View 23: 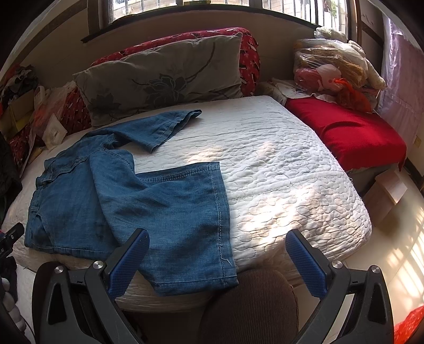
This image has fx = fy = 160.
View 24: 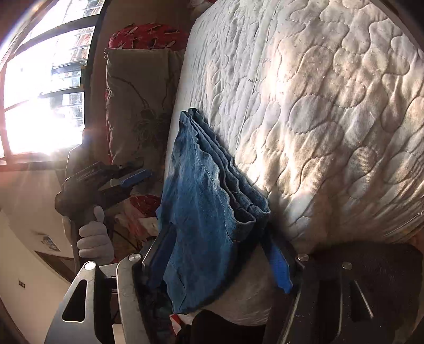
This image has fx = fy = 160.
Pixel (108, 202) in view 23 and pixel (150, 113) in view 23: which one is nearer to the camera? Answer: pixel (108, 202) in view 23
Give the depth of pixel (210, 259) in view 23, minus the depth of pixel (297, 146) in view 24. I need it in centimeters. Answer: 10.7
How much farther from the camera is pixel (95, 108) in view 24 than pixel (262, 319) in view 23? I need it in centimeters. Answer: 61.6
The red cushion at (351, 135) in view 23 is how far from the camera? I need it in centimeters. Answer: 43.2
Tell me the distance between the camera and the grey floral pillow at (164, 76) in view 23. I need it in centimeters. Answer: 50.0
